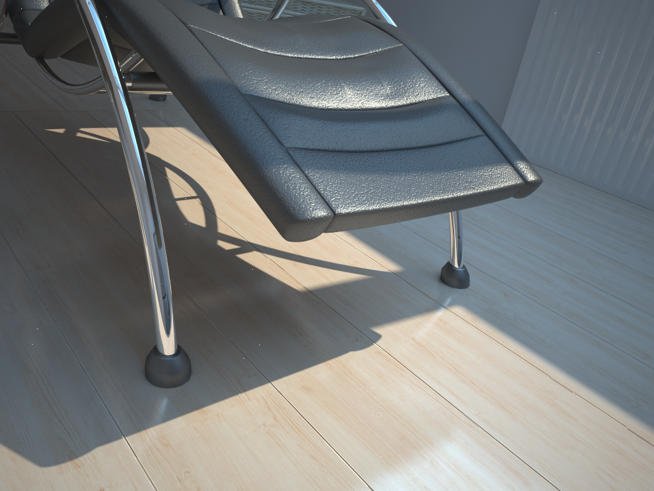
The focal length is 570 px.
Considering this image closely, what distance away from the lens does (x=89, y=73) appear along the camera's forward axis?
2.75 metres

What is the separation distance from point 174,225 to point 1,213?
15.5 inches

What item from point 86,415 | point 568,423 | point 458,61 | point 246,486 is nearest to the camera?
point 246,486

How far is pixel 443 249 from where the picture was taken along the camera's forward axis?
5.17ft

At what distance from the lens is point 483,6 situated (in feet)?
9.29

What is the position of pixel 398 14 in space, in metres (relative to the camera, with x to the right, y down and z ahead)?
(0.41, -1.32, 3.25)

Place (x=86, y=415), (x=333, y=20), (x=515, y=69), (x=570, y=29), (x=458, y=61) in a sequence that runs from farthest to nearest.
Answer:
(x=458, y=61), (x=515, y=69), (x=570, y=29), (x=333, y=20), (x=86, y=415)

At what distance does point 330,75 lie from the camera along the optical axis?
41.9 inches

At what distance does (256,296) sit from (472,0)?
2.32m

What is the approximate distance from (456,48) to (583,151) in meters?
0.93

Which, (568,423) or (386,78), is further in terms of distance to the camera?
(386,78)

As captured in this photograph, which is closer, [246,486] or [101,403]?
[246,486]

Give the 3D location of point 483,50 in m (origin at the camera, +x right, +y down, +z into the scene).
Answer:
(0.79, -0.99, 2.87)

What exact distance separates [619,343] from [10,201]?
1.48m

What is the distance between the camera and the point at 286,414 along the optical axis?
0.90m

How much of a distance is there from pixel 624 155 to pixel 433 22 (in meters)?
1.30

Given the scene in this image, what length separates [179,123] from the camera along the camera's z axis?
2249mm

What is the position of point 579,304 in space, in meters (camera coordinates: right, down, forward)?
(0.63, 0.15, 1.41)

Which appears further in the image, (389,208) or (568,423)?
(568,423)

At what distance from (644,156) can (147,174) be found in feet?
6.82

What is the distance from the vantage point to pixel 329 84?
3.43 feet

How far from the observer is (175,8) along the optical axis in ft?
3.23

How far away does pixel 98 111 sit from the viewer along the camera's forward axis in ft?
7.25
